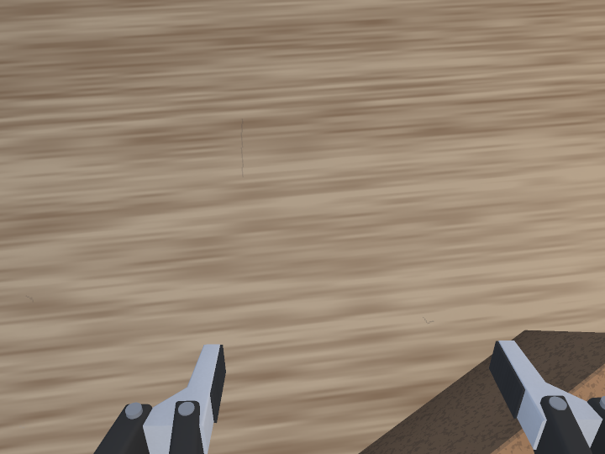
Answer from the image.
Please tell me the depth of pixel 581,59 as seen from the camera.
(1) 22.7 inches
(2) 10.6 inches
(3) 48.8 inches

(2)

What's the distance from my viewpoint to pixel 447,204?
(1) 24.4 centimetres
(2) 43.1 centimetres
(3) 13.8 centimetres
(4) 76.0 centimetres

(1)

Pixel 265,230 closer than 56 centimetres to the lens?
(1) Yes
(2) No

(1)

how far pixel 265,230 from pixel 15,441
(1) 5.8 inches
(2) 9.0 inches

(1)

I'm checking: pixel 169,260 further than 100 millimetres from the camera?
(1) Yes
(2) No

(1)

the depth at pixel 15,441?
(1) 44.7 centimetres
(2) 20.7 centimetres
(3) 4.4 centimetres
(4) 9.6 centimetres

(2)

